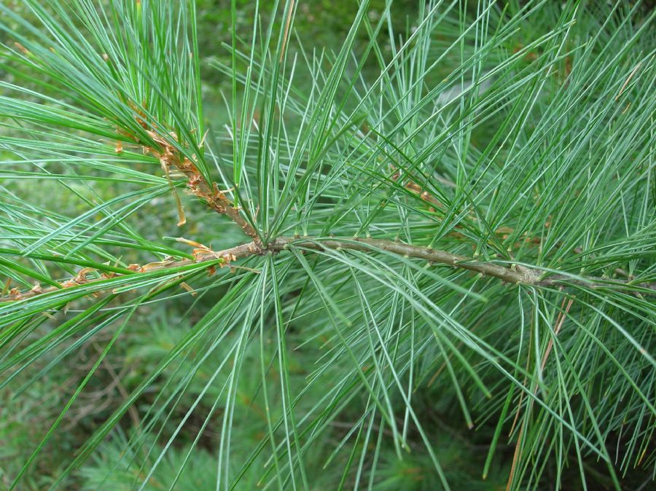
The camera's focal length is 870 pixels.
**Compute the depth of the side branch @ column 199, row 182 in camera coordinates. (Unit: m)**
0.312 meters

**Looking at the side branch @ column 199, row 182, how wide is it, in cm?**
0.7 centimeters

